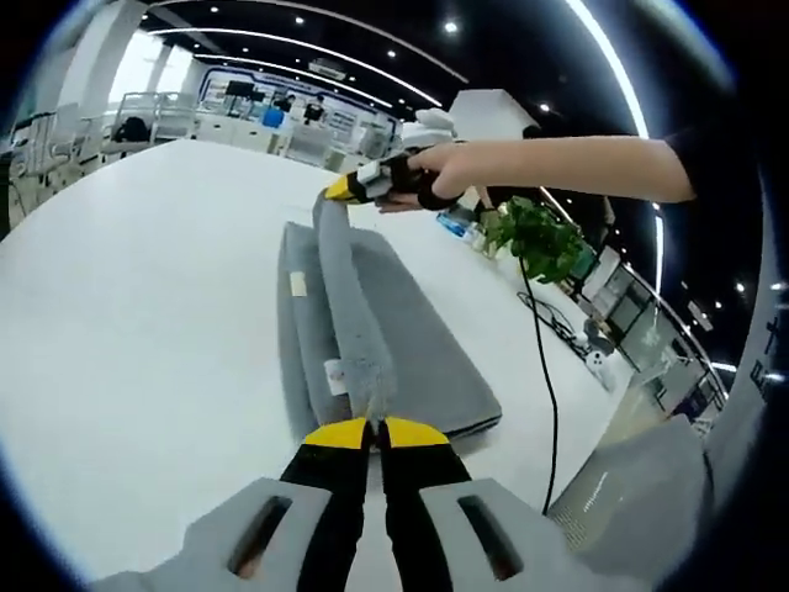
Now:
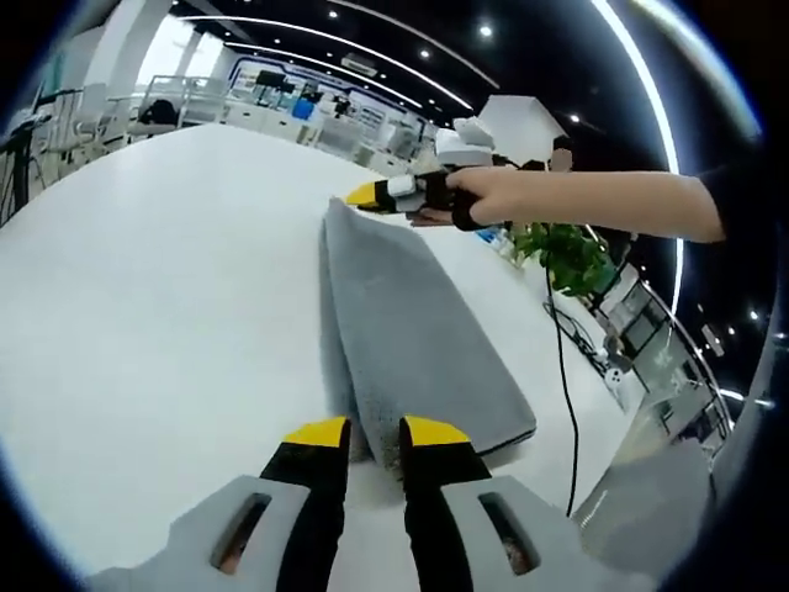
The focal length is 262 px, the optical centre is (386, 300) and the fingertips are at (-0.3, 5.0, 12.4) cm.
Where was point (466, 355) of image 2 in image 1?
[426, 348]
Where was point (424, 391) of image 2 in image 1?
[390, 389]
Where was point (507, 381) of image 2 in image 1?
[469, 371]
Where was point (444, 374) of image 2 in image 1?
[402, 367]
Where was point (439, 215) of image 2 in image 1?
[406, 198]
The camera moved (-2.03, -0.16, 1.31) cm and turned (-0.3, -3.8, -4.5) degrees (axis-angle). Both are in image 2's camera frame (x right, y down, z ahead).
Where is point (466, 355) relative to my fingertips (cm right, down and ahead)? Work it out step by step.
In image 1: (426, 348)
Lens distortion: too large to triangulate
Depth ≈ 22.5 cm
Right of the camera ≈ 7.3 cm
Down from the camera ≈ 5.0 cm
Offset = (right, down, depth) - fingertips = (7.3, 5.0, 22.5) - (-0.3, 5.0, 12.4) = (7.6, 0.0, 10.1) cm
Between the fingers? no
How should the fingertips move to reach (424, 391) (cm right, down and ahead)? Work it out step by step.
In image 1: (390, 389)
Lens distortion: too large to triangulate
Depth ≈ 17.5 cm
Right of the camera ≈ 2.7 cm
Down from the camera ≈ 6.4 cm
Offset = (right, down, depth) - fingertips = (2.7, 6.4, 17.5) - (-0.3, 5.0, 12.4) = (3.0, 1.4, 5.1) cm
Between the fingers? no
